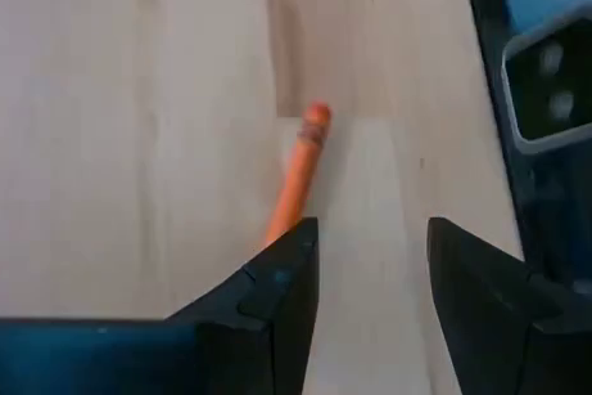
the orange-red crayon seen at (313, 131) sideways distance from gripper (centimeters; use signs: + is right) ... -1.9
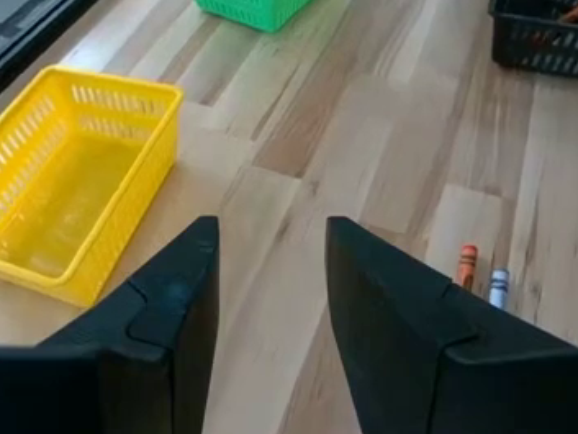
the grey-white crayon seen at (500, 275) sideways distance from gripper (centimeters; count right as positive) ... 13.8
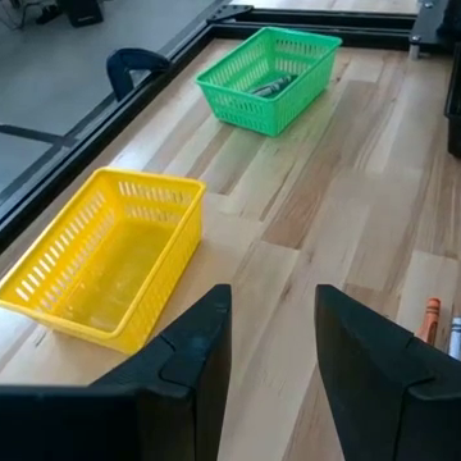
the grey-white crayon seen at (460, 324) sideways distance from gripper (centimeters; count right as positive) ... 14.2
